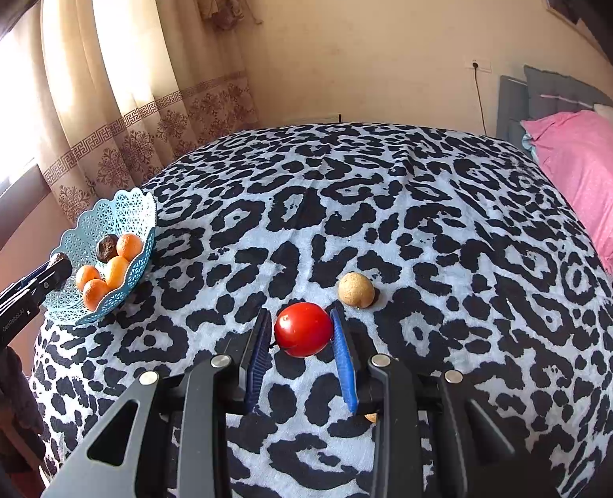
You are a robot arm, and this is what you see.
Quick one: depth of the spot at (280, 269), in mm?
approximately 221 mm
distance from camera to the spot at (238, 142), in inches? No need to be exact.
approximately 18 in
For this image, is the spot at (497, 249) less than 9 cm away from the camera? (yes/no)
no
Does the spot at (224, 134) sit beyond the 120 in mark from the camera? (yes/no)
no
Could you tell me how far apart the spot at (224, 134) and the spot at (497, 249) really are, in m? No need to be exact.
approximately 1.40 m
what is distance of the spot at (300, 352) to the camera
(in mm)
approximately 107 mm
